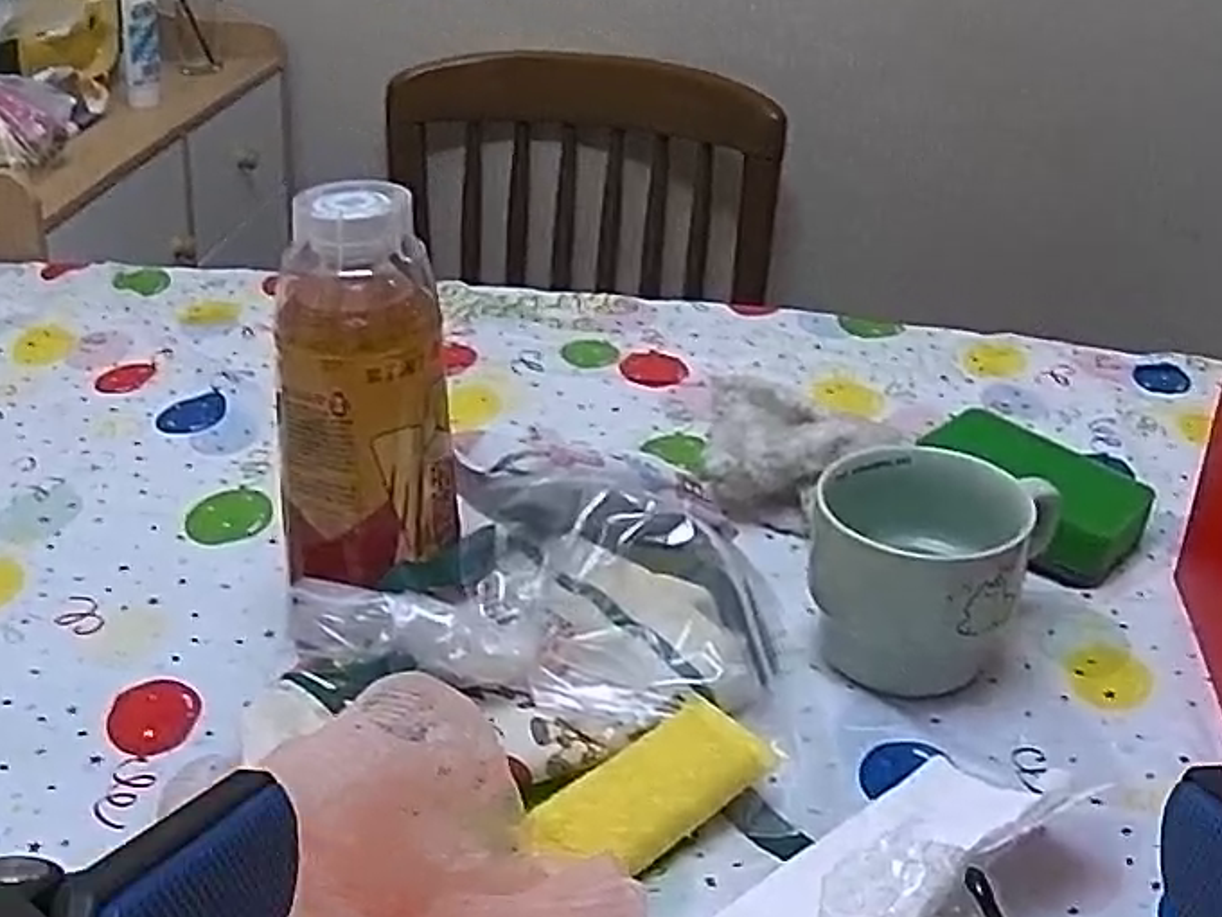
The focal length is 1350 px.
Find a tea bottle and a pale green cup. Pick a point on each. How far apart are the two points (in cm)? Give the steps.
Tea bottle: at (363, 389), depth ≈ 45.6 cm
Pale green cup: at (917, 569), depth ≈ 47.5 cm
Offset across the image ≈ 20.4 cm
Depth offset = 47.5 − 45.6 = 1.9 cm
Distance = √(offset across the image² + depth offset²) = √(20.4² + 1.9²) = 20.5 cm
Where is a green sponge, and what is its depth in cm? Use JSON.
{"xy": [1095, 516], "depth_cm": 59.0}
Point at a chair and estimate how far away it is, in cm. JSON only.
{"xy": [588, 173], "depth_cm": 144.1}
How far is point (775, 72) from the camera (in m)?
1.407
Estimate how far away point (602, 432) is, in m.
0.695
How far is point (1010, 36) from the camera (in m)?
1.381
